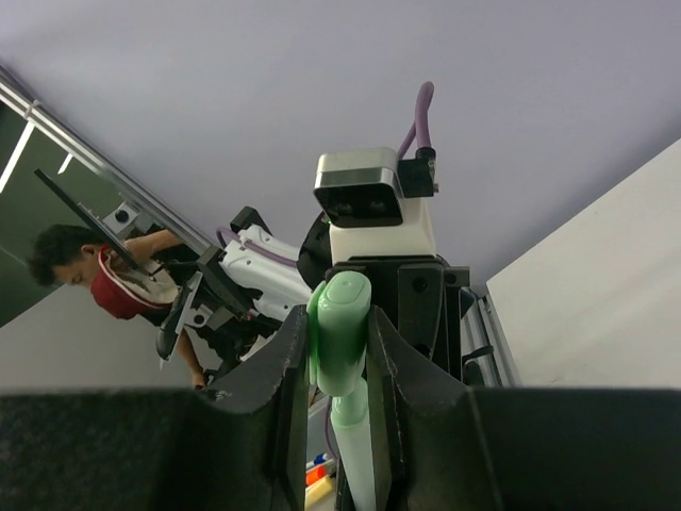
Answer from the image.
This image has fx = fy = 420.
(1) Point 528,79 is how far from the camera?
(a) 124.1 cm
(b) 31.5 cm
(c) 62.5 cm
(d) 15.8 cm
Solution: c
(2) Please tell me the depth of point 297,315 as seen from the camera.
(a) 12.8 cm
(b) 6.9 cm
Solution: a
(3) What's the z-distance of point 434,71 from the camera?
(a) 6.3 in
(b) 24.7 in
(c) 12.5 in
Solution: b
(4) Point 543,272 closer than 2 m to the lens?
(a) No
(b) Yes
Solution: b
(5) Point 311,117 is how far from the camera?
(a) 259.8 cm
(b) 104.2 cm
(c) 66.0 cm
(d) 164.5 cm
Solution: c
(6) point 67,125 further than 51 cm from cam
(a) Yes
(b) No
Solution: a
